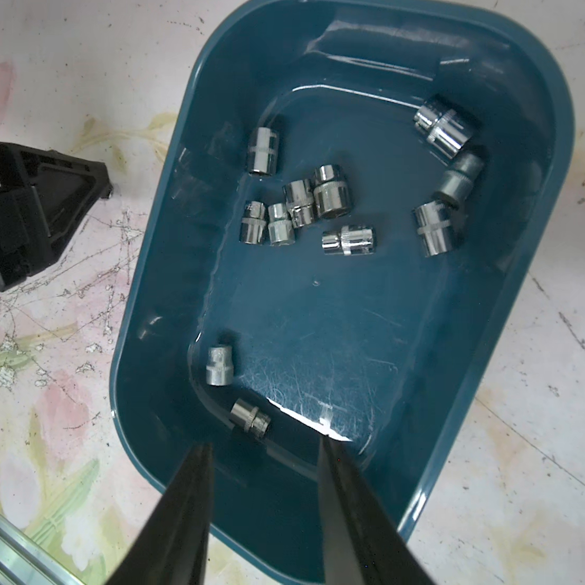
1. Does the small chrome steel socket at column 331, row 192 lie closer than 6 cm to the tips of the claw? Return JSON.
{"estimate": false}
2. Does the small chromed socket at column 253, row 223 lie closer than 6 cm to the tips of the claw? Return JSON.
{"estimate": false}
